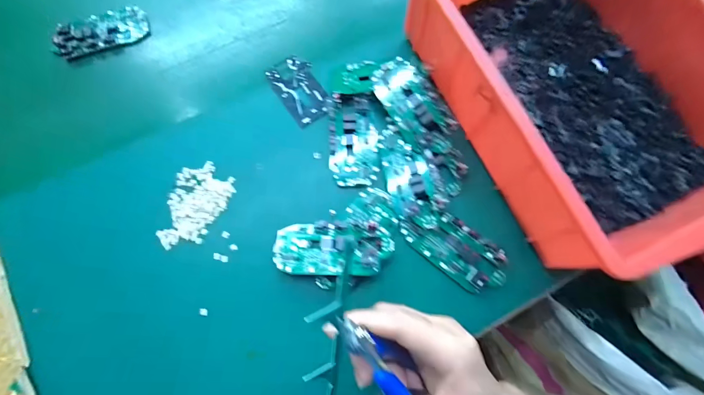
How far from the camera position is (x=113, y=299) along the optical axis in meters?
0.28

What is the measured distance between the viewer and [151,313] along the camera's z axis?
288 mm

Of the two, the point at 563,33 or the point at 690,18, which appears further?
the point at 563,33

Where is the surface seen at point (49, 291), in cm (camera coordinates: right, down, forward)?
(-26.0, 8.1, 27.1)

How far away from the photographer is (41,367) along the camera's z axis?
0.25 metres

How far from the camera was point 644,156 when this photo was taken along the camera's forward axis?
0.28 m

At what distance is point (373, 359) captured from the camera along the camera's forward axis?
0.17 m

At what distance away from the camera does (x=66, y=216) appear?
0.954ft

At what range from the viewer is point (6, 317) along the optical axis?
25.7cm

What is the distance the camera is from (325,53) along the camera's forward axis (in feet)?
1.08

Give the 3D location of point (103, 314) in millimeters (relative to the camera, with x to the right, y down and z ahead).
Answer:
(-220, 104, 279)

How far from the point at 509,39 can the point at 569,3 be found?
0.07 meters

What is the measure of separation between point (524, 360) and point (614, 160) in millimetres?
563

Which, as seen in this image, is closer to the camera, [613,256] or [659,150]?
[613,256]

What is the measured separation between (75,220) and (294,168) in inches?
8.21

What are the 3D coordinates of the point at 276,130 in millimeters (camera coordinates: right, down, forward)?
(-73, -65, 304)

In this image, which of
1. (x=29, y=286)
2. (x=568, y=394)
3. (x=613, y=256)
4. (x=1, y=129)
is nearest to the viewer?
(x=613, y=256)

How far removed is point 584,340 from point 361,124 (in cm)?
45.0

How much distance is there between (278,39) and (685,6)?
36.9 cm

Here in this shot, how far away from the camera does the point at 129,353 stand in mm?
276

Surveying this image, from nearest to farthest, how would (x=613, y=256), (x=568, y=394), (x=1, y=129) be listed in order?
(x=613, y=256), (x=1, y=129), (x=568, y=394)

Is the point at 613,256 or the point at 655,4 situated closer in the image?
the point at 613,256

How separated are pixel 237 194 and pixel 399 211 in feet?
0.49
